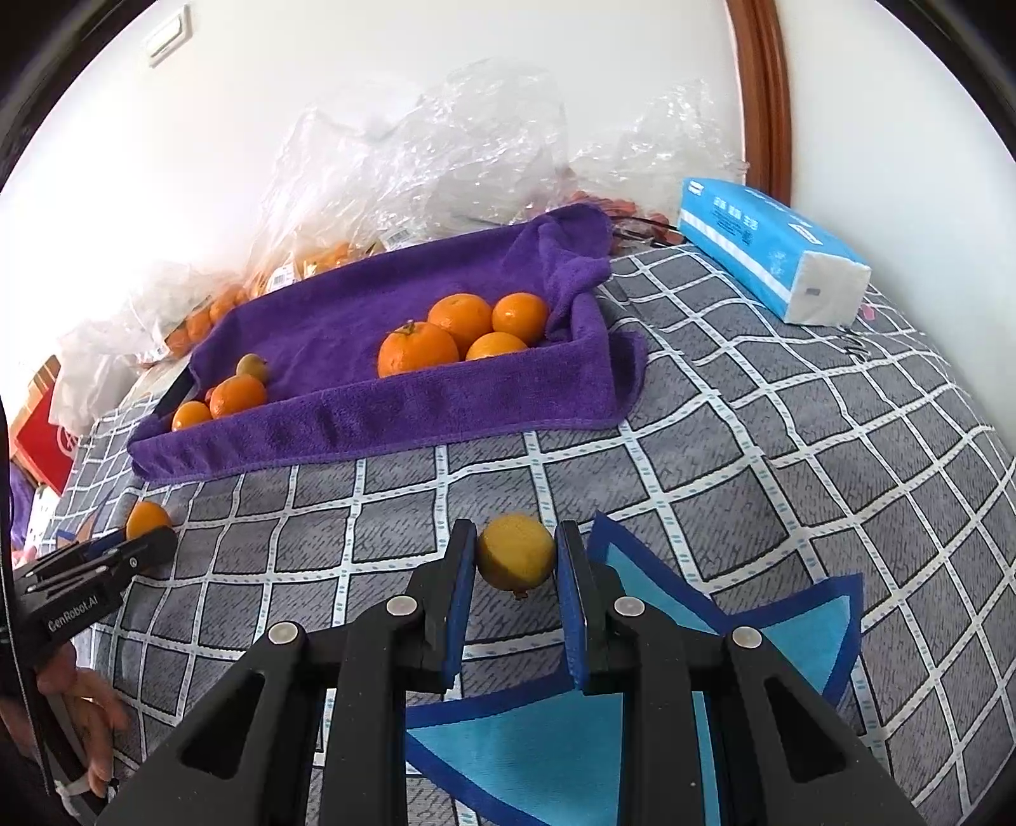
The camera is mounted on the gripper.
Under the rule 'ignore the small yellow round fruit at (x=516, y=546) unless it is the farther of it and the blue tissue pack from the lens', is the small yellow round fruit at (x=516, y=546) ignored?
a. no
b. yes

b

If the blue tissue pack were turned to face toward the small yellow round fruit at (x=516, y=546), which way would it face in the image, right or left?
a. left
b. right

a

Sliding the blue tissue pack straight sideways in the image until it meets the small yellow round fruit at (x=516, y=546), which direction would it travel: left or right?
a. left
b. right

a

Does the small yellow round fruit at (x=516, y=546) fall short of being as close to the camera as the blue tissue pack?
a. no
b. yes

a

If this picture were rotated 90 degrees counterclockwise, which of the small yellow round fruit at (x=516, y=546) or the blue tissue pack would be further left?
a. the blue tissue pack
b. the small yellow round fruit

a

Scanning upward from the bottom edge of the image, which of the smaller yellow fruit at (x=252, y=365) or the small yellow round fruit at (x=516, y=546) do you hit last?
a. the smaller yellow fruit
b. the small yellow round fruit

a

